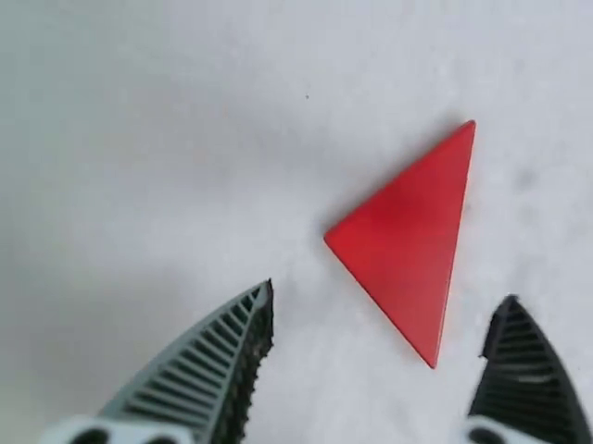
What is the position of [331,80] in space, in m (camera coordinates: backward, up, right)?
(-0.152, 0.052, 0.013)

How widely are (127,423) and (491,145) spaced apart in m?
0.142

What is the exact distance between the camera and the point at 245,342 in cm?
10.1

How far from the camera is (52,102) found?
0.162 m

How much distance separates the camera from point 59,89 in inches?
6.33

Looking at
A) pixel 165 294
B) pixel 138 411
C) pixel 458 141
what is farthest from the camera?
pixel 165 294

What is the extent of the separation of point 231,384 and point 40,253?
127 millimetres

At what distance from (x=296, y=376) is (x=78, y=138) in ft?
0.425

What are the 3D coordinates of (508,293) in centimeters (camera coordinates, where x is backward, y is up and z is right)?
(-16.2, -2.7, 8.1)

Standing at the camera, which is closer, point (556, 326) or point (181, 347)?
point (181, 347)

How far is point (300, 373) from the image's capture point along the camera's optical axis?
0.573 ft

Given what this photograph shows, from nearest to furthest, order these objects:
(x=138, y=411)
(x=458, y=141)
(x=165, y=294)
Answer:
(x=138, y=411), (x=458, y=141), (x=165, y=294)

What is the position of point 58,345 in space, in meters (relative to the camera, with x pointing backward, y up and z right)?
(-0.181, -0.053, -0.102)

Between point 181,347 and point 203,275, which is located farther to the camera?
point 203,275

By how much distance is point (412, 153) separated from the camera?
6.09 inches

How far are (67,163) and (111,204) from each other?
23mm

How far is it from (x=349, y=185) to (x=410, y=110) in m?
0.035

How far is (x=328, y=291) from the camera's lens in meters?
0.167

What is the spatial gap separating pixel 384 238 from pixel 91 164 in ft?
0.387

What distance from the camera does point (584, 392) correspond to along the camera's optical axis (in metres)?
0.167

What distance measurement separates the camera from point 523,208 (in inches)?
6.11

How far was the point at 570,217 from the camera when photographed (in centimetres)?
15.5
